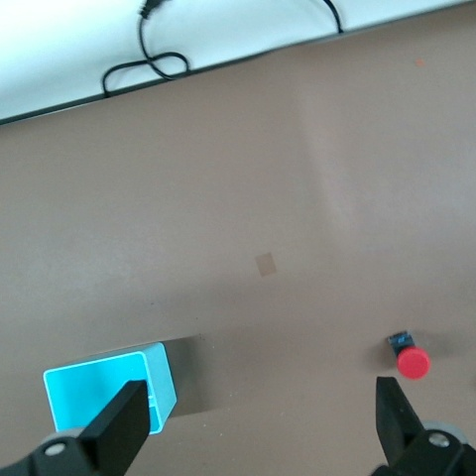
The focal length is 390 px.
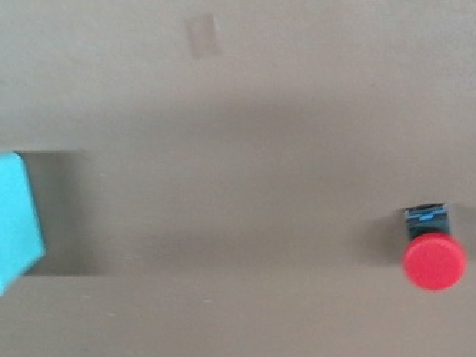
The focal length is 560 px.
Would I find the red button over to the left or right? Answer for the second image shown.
Right
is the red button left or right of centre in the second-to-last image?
Right
